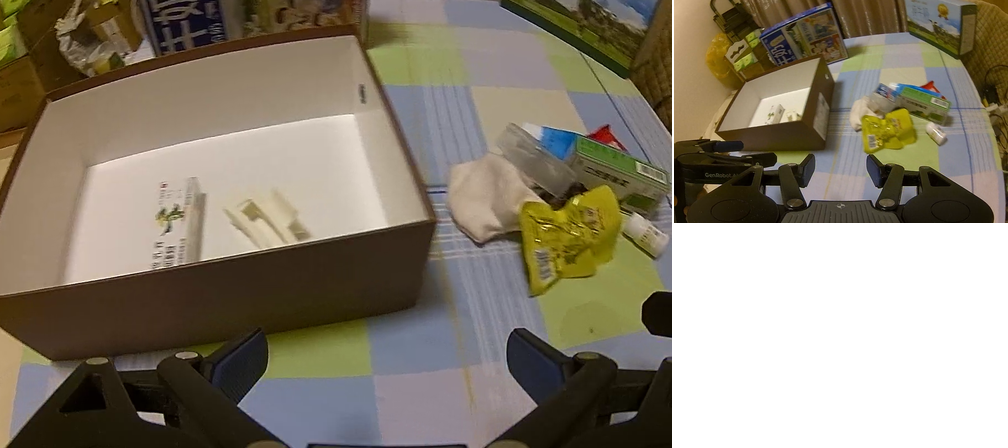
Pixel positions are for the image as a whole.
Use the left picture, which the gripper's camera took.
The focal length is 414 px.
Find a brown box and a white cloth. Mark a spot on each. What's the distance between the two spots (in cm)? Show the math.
Brown box: at (205, 280), depth ≈ 22.5 cm
White cloth: at (482, 198), depth ≈ 36.8 cm
Difference in the image plane ≈ 20.1 cm
Depth difference = 36.8 - 22.5 = 14.3 cm
Straight-line distance = √(difference in the image plane² + depth difference²) = √(20.1² + 14.3²) = 24.7 cm
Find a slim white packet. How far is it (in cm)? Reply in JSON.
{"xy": [177, 226], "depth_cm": 33.1}
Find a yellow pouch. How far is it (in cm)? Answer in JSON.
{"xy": [569, 237], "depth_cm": 33.5}
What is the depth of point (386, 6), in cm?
63.6
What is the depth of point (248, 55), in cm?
36.2
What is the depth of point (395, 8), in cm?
63.5
